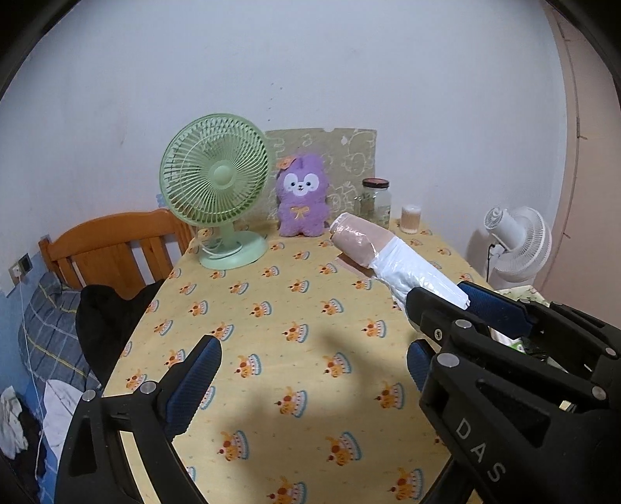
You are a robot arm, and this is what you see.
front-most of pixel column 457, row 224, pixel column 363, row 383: Pixel column 363, row 383.
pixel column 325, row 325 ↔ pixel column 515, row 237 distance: 73 centimetres.
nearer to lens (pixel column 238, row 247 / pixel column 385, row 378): Pixel column 385, row 378.
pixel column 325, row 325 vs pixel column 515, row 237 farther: Pixel column 515, row 237.
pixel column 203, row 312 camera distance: 38 centimetres.
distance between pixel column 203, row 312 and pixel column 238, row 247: 20 centimetres.
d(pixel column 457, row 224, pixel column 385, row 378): 73 centimetres.
